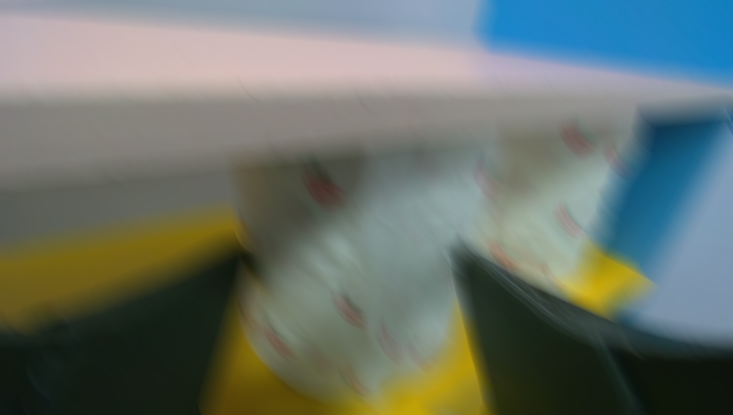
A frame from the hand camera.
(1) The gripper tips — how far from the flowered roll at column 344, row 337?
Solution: 3.2 centimetres
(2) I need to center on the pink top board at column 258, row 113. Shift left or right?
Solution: left
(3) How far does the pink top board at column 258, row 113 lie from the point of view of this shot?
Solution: 6.2 centimetres
